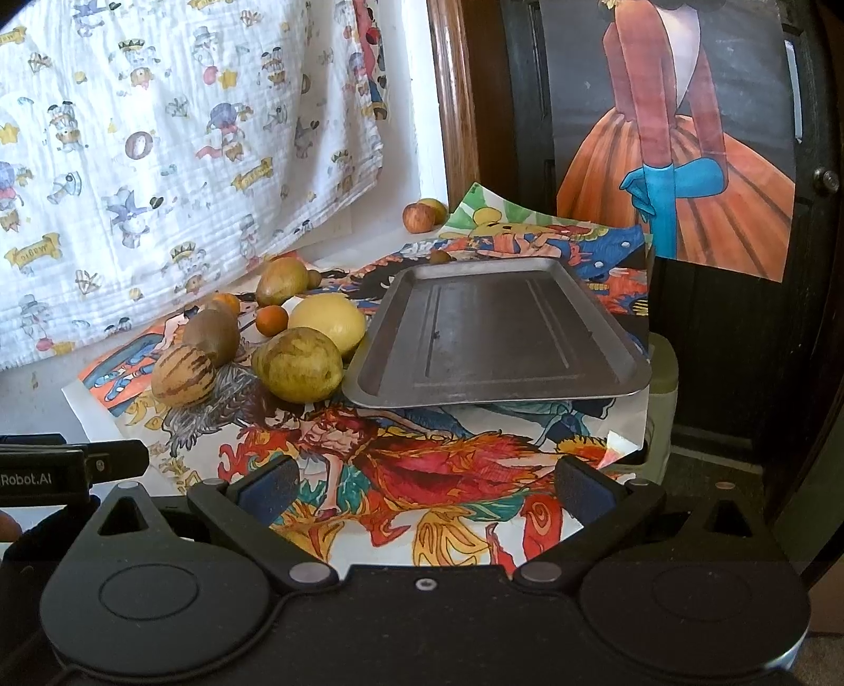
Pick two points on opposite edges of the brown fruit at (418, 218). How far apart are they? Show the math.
Physical span: about 6.2 cm
Opposite edges: (402, 218), (435, 218)
Span in pixels = 435 - 402 = 33 px
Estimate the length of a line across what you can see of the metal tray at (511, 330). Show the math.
Physical span: about 20.6 cm
Opposite edges: (364, 337), (619, 325)
Span in pixels = sqrt((619 - 364)^2 + (337 - 325)^2) = 255 px
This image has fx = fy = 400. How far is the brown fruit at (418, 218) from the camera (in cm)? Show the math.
Depth = focal length * physical span / span in pixels = 400 * 6.2 / 33 = 75.2 cm
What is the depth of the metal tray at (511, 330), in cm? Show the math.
Depth = focal length * physical span / span in pixels = 400 * 20.6 / 255 = 32.3 cm
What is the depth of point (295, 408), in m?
0.262
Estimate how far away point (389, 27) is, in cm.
58.9
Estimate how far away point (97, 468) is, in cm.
12.9
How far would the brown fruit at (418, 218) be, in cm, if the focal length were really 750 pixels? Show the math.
Depth = focal length * physical span / span in pixels = 750 * 6.2 / 33 = 140.9 cm
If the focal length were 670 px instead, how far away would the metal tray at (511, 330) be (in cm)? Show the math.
Depth = focal length * physical span / span in pixels = 670 * 20.6 / 255 = 54.1 cm
